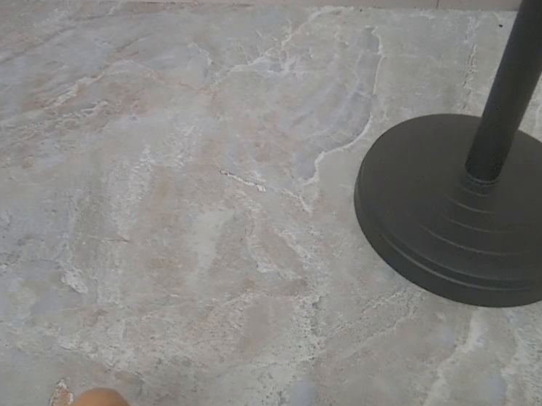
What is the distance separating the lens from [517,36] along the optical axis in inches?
7.23

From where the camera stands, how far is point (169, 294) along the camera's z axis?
8.45 inches

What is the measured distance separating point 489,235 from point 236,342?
0.119 metres

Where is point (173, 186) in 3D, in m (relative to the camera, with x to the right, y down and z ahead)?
(-0.049, -0.006, 0.260)

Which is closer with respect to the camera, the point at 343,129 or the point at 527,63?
the point at 527,63

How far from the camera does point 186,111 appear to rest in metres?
0.304

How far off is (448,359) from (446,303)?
0.026 m

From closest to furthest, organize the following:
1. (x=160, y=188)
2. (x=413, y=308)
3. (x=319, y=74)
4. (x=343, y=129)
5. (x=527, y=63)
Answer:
(x=527, y=63), (x=413, y=308), (x=160, y=188), (x=343, y=129), (x=319, y=74)

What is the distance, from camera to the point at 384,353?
19.2 centimetres

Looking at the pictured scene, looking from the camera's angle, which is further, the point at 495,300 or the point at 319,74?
the point at 319,74

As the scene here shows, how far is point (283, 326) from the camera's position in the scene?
0.202 metres

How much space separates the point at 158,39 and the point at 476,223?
0.822 feet

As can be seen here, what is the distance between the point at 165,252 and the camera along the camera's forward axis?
231 millimetres

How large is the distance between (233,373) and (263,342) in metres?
0.017

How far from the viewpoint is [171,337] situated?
0.658ft

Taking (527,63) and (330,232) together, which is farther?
(330,232)

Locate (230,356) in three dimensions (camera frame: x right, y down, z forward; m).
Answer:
(-0.016, 0.058, 0.194)

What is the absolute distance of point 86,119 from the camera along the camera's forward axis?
0.299 metres

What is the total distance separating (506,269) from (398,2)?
0.296 metres

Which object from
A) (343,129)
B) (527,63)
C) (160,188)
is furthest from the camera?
(343,129)

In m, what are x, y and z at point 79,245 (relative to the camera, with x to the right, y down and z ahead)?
(-0.087, 0.019, 0.235)

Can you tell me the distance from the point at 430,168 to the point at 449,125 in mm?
39

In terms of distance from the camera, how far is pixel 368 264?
223 mm
